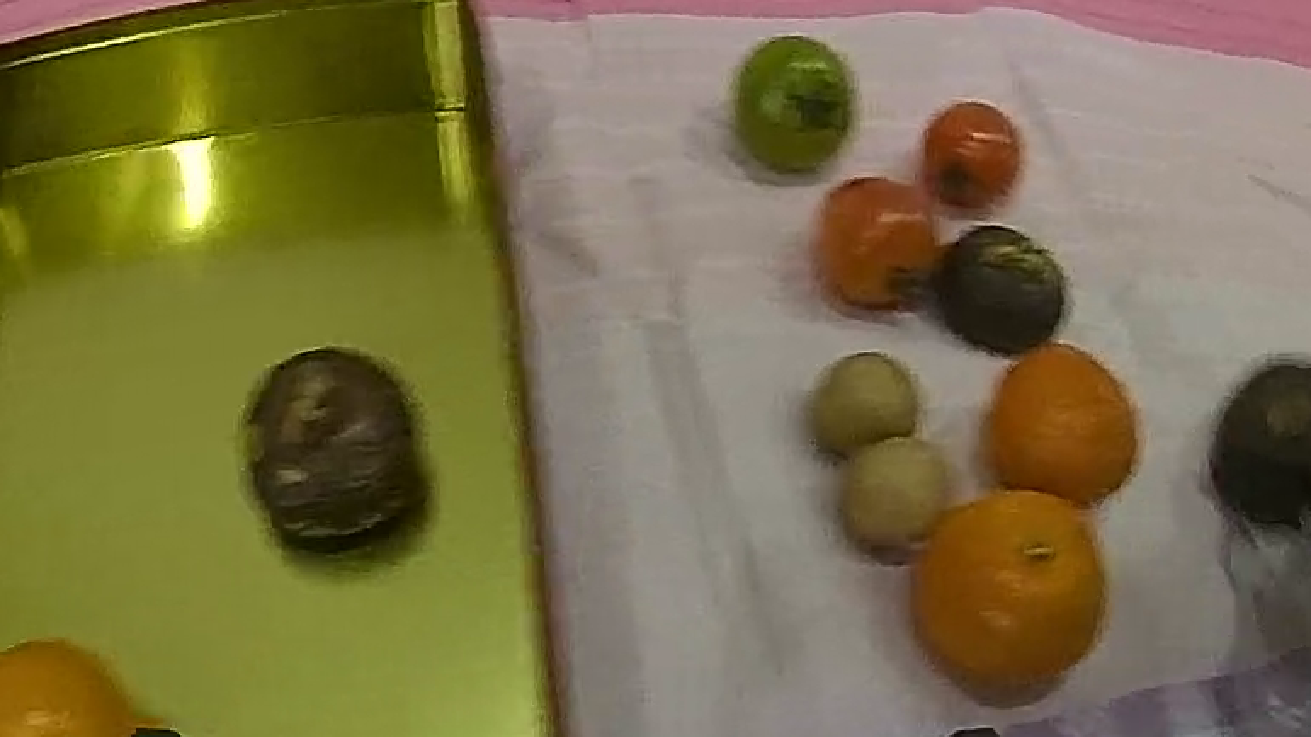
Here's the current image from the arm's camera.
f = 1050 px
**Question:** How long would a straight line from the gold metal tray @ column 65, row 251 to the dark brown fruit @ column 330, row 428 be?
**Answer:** About 4.9 inches.

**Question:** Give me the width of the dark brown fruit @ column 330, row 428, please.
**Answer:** Best guess: 1.4 inches.

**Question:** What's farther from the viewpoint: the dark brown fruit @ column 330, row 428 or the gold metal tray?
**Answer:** The gold metal tray is more distant.

